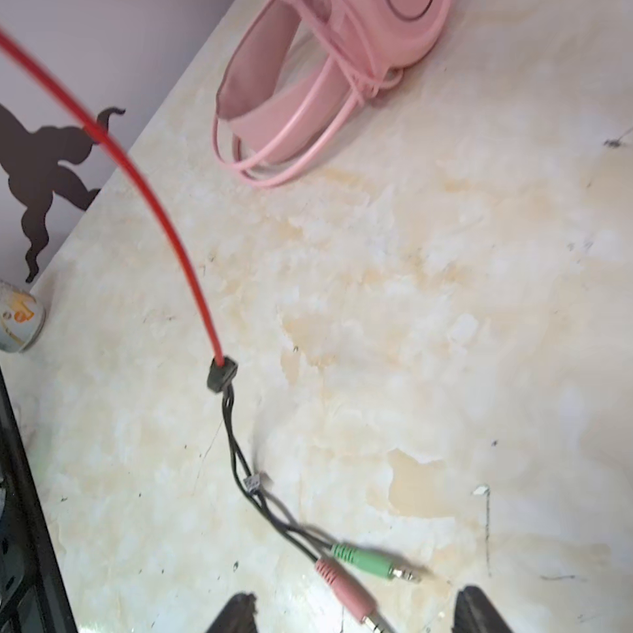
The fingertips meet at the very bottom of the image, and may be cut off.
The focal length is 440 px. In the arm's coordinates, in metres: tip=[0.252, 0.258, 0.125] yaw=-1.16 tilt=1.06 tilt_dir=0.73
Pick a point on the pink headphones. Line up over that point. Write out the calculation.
Pink headphones: at (377, 29)
Going straight down, the gripper lands at: (480, 615)
Error right in the picture ≈ -0.004 m
Error up in the picture ≈ 0.311 m
Picture right, in the arm's axes = (cos(yaw), sin(yaw)) = (cos(-1.16), sin(-1.16)) = (0.399, -0.917)
Picture up, in the arm's axes = (-sin(yaw), cos(yaw)) = (0.917, 0.399)
Move = error right · picture right + error up · picture up = -0.004 · (0.399, -0.917) + 0.311 · (0.917, 0.399) = (0.284, 0.128) m
Goal = tip + move = (0.252, 0.258) + (0.284, 0.128) = (0.536, 0.386) m
Length of the move = √(0.284² + 0.128²) = 0.312 m
Lined up to begin with (within 0.02 m)? 0.312 ≥ 0.02, so no
